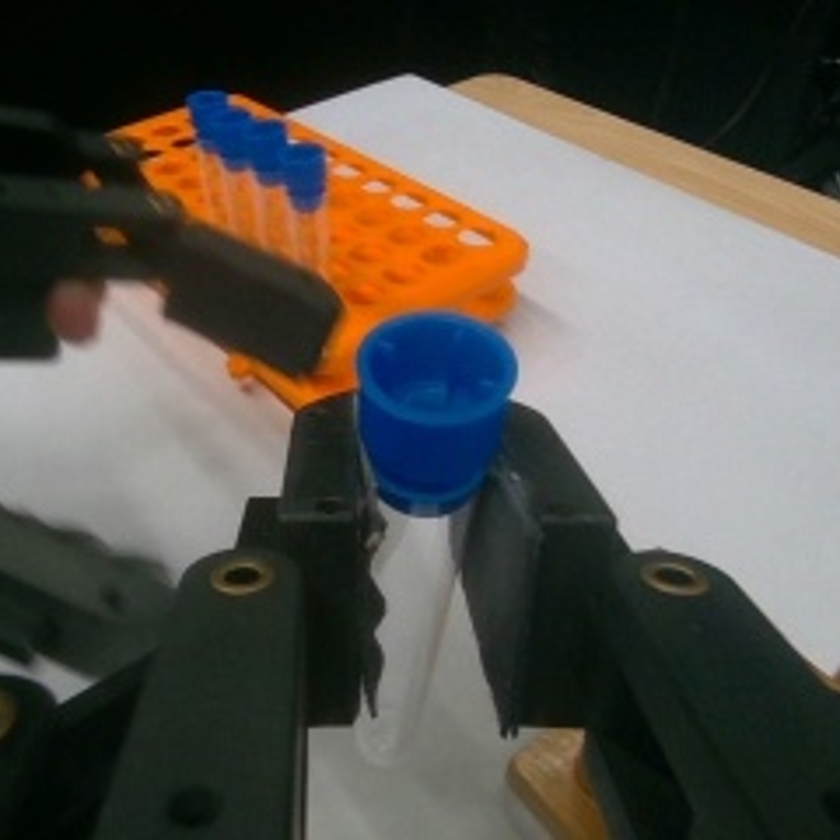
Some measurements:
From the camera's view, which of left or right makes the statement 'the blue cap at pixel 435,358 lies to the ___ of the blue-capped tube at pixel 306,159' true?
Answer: right
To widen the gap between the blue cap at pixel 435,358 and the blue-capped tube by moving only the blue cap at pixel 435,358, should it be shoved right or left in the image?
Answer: right
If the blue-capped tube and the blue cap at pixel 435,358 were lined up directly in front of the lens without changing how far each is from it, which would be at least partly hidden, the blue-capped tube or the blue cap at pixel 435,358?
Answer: the blue-capped tube
